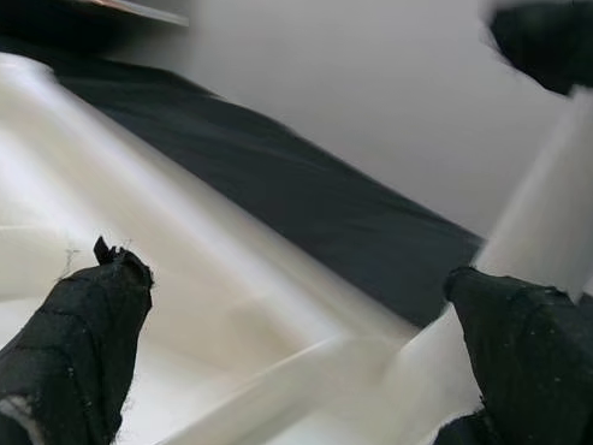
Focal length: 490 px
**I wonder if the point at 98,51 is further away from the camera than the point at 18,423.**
yes

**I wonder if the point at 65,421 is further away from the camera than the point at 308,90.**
no

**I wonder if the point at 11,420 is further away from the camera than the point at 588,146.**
no

